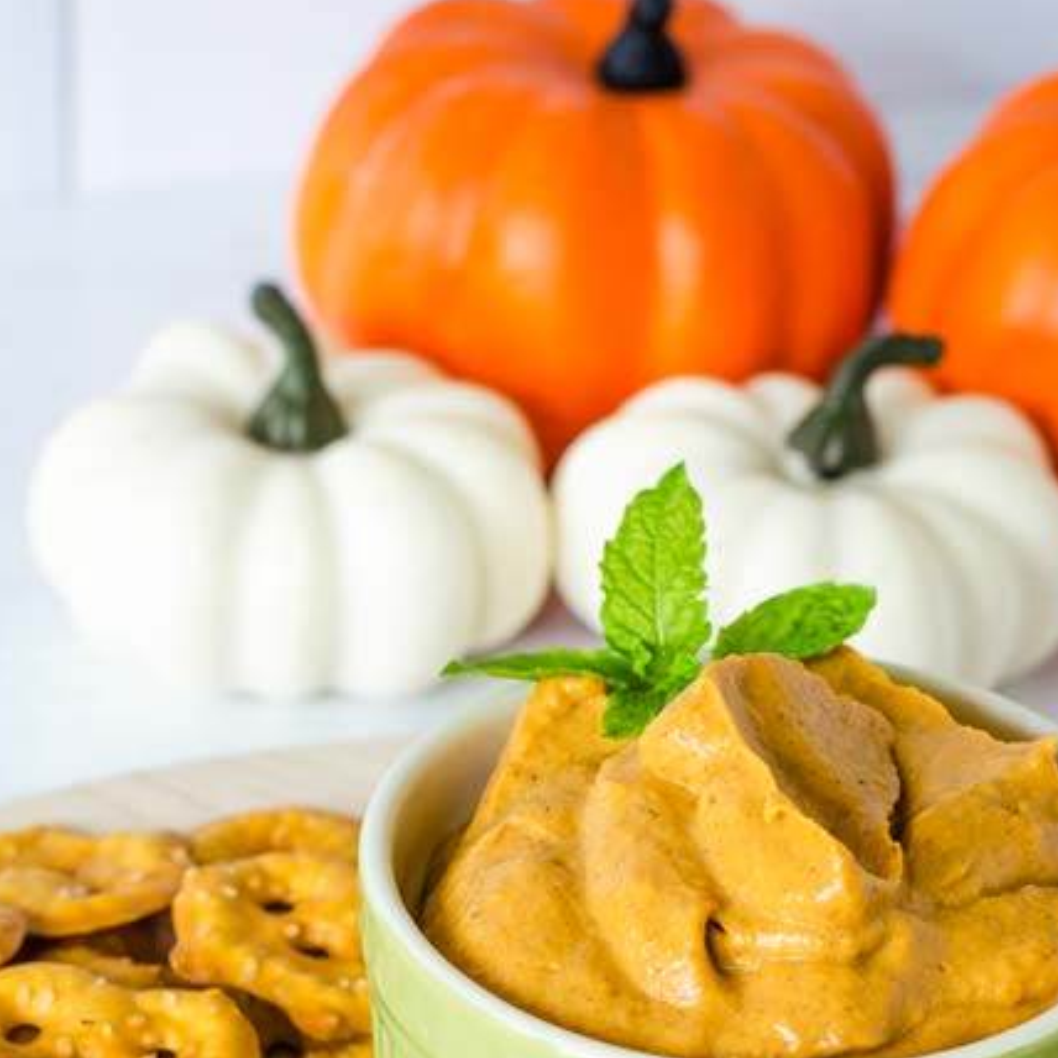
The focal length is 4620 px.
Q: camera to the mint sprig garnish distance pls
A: Around 54 cm
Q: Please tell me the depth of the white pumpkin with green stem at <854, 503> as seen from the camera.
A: Around 65 cm
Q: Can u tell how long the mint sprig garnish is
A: Around 5 cm
